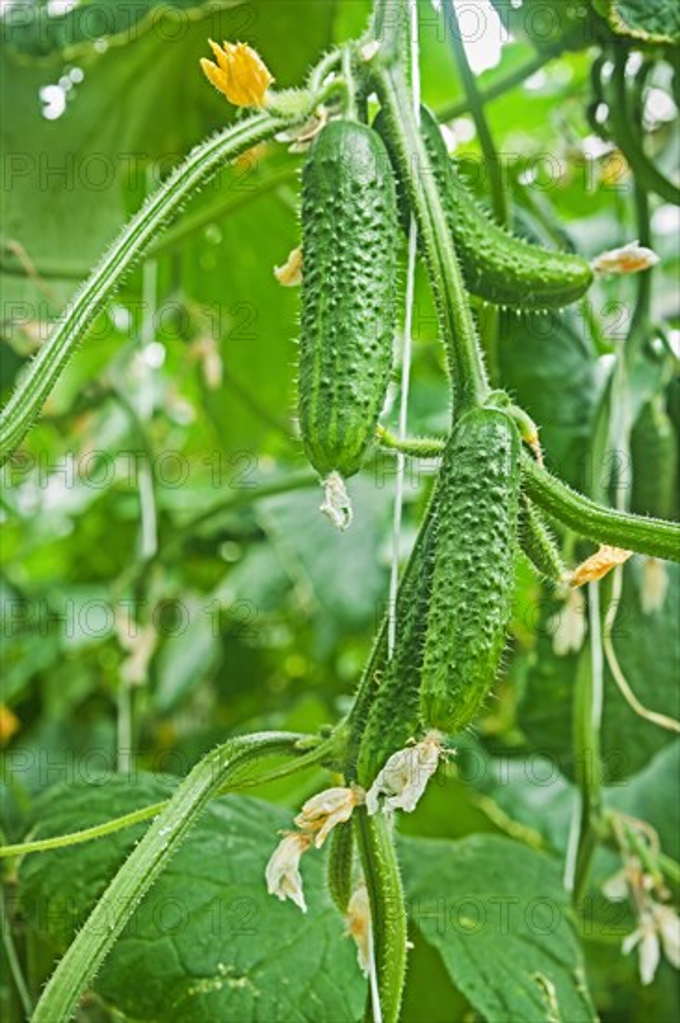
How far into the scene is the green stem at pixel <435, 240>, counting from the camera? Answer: 26.1 inches
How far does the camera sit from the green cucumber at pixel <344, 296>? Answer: 25.0 inches
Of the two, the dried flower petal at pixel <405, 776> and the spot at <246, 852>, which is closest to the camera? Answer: The dried flower petal at pixel <405, 776>
